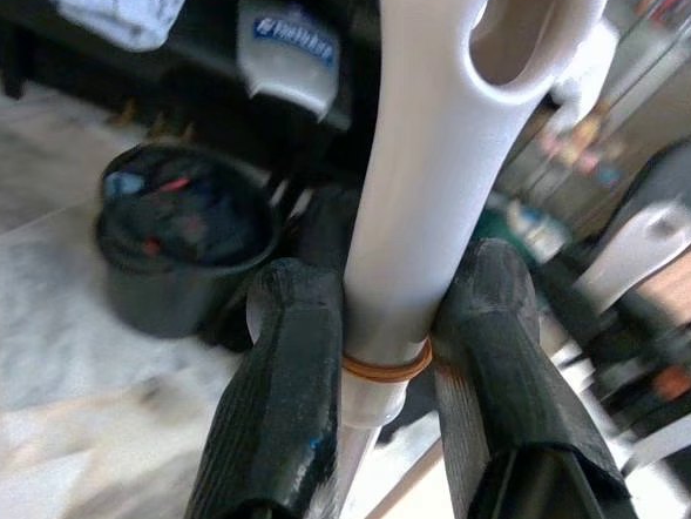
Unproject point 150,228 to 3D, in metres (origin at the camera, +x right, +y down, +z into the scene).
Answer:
(-0.312, -0.050, 0.776)

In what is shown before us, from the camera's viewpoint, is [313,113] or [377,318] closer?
[377,318]

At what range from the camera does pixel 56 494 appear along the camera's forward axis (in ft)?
2.394

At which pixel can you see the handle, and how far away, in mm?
(441, 123), 66 mm

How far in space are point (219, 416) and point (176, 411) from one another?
89.1 cm

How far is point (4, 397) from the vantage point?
0.777 m

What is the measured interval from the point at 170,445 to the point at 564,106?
0.967 metres

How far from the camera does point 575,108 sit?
91.8 centimetres

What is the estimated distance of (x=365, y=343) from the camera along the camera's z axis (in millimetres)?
93

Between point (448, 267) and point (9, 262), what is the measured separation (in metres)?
1.033

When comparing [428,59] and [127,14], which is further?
[127,14]

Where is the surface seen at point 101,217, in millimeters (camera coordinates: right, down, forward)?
(-401, -69, 796)

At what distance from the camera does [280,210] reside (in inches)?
40.46

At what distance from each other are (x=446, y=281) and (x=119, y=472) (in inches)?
34.01

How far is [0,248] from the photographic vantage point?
0.904 meters

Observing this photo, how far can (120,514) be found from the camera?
748 millimetres

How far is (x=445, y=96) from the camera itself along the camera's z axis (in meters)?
0.063

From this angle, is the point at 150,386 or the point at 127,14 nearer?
the point at 127,14
